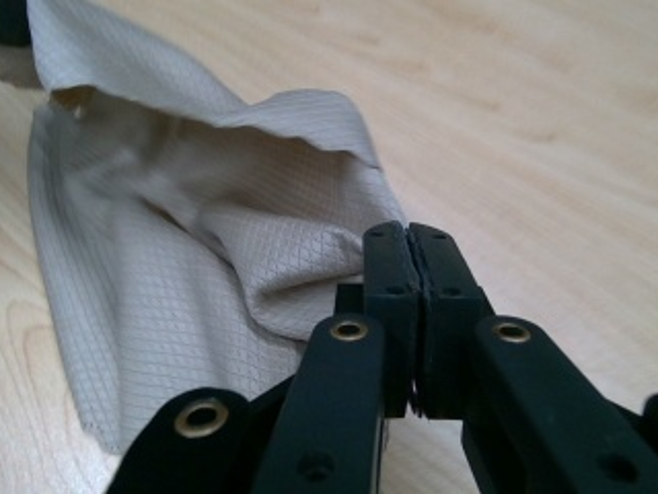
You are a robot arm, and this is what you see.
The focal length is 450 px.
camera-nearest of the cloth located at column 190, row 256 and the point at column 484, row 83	The cloth located at column 190, row 256
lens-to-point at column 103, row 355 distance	17 cm
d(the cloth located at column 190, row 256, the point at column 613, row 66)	25 cm
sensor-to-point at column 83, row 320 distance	17 cm
